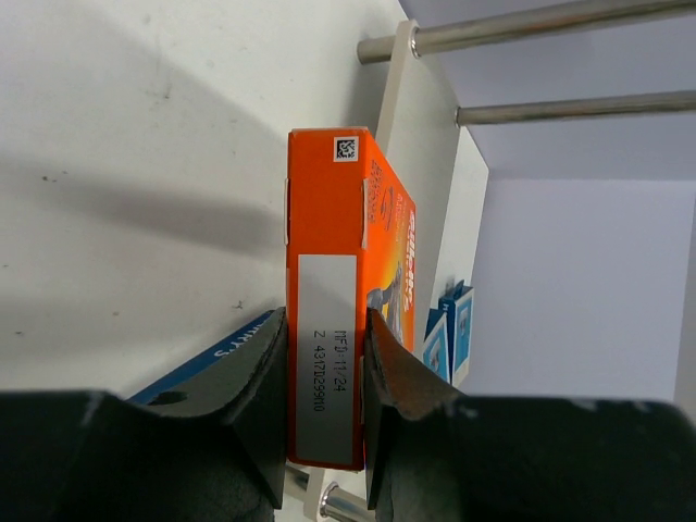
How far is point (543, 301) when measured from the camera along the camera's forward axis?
0.940 meters

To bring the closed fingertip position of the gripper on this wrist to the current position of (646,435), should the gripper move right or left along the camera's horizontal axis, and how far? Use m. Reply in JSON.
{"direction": "right", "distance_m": 0.027}

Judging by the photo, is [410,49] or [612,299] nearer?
[410,49]

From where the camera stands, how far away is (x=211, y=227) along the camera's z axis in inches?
12.82

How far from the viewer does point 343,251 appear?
4.72 inches

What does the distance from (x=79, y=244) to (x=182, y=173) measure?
0.085 m

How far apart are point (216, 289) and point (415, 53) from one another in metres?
0.314

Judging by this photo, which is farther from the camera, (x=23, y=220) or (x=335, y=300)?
(x=23, y=220)

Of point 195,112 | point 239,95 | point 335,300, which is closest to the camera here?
point 335,300

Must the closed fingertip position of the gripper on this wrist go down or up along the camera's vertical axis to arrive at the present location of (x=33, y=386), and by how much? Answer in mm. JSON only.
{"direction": "down", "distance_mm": 49}

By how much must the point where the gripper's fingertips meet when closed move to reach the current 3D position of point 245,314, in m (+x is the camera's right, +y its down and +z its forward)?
(-0.081, 0.025, 0.217)

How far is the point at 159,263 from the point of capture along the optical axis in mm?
290

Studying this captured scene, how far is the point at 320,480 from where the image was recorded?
38.0 cm

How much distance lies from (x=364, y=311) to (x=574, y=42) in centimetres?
59.7

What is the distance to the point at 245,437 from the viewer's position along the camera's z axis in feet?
0.226

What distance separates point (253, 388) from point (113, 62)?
0.829 ft

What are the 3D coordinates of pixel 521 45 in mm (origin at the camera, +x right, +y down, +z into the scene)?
(238, -299, 572)

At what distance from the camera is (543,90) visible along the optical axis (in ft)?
2.162

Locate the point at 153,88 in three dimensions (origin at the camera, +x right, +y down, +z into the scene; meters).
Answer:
(-0.124, -0.114, 0.273)

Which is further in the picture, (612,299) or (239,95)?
(612,299)

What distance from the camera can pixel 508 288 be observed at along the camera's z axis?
980 mm

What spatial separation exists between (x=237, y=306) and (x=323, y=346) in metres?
0.252

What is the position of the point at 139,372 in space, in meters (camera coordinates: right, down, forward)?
(-0.139, 0.072, 0.286)

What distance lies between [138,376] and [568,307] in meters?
0.880

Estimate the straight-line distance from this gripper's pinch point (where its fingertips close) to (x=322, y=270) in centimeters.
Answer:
3.3

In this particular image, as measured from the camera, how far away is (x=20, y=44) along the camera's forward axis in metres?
0.211

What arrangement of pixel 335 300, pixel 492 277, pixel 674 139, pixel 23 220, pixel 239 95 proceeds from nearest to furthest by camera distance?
pixel 335 300 → pixel 23 220 → pixel 239 95 → pixel 674 139 → pixel 492 277
